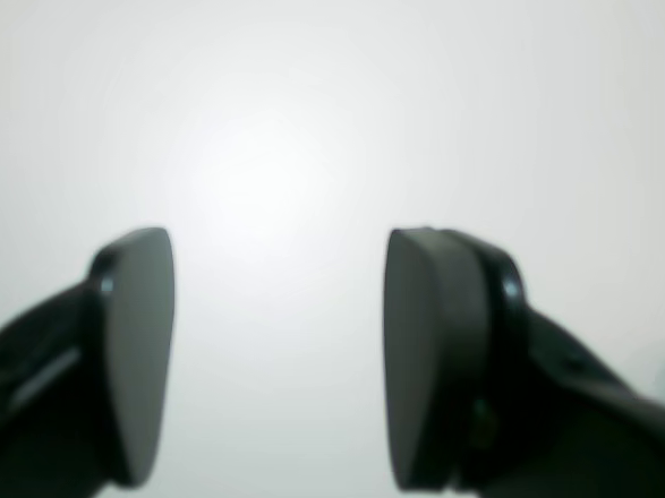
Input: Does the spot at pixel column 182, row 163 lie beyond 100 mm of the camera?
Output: Yes.
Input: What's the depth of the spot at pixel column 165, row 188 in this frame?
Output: That's 253 mm.
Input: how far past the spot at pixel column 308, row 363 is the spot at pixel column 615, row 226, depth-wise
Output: Something like 48 mm.
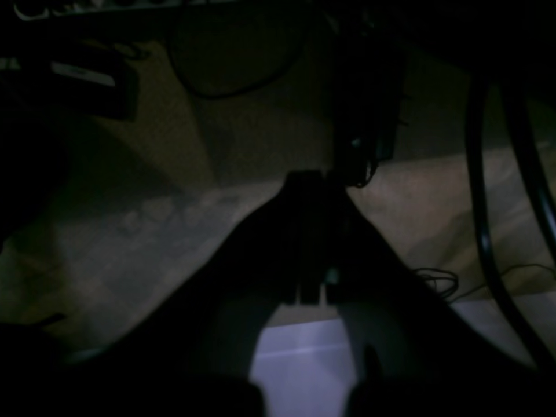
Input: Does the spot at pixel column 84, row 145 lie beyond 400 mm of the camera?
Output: Yes.
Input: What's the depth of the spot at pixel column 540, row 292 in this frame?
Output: That's 1019 mm.
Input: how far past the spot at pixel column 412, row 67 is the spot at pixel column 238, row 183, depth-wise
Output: Something like 142 mm.
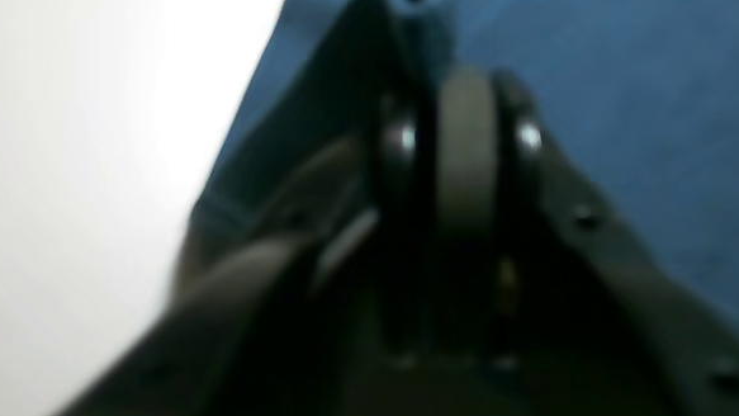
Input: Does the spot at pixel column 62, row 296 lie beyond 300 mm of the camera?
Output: No.
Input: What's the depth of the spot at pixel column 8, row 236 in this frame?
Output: That's 195 mm.
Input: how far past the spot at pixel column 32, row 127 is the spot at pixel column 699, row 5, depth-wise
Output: Something like 64 mm.
